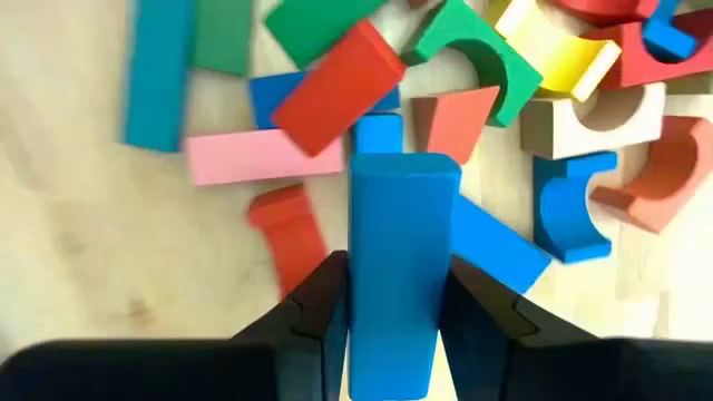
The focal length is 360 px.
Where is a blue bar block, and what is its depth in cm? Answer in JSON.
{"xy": [404, 184], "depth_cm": 8.0}
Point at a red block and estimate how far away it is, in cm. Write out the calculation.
Location: (358, 74)
Opposite edges: (291, 139), (387, 43)
Size in pixels = sqrt((387 - 291)^2 + (139 - 43)^2) = 136 px
Real size: about 6.3 cm
Depth = focal length * real size / size in pixels = 360 * 6.3 / 136 = 16.7 cm
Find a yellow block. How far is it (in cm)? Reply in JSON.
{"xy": [573, 60], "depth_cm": 18.0}
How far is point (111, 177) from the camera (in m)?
0.186
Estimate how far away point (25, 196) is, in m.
0.183
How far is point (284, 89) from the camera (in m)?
0.172
